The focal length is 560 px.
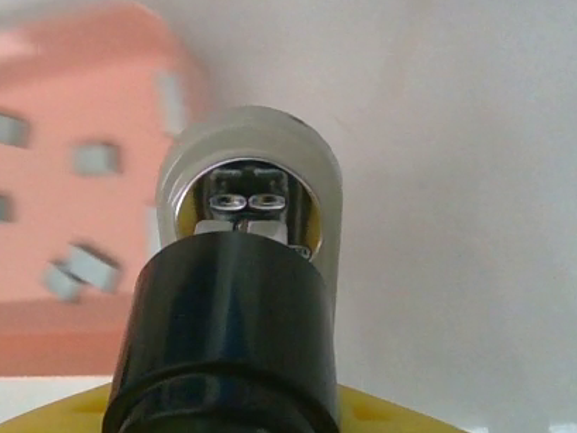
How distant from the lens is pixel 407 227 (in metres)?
0.209

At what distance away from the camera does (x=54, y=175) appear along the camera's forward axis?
0.241 m

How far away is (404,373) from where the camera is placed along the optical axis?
0.691ft

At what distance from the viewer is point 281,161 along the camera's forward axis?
0.330 ft

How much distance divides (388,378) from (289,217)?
0.440 feet

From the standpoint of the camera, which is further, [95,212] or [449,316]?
[95,212]

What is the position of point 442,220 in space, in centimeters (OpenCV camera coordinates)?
(5.4, 0.2, 20.6)

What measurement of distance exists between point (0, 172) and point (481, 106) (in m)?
0.209

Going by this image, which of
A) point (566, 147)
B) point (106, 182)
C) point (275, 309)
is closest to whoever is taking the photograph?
point (275, 309)

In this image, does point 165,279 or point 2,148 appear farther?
point 2,148

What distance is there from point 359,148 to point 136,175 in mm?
93

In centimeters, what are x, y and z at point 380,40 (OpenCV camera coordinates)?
(3.3, -6.5, 20.8)

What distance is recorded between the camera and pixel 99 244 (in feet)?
0.780

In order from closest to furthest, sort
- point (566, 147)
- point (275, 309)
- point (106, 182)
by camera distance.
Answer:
point (275, 309) → point (566, 147) → point (106, 182)

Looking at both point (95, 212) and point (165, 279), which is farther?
point (95, 212)

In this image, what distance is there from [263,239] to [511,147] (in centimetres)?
15.0

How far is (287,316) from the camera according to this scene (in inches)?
2.57

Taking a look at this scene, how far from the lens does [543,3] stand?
7.68 inches

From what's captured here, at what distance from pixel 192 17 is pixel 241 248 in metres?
0.178

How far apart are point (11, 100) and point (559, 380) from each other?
25.1 centimetres

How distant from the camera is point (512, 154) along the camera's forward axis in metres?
0.199

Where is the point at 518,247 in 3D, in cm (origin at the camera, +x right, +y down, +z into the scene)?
(7.9, 1.1, 20.0)

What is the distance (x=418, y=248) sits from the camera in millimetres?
208
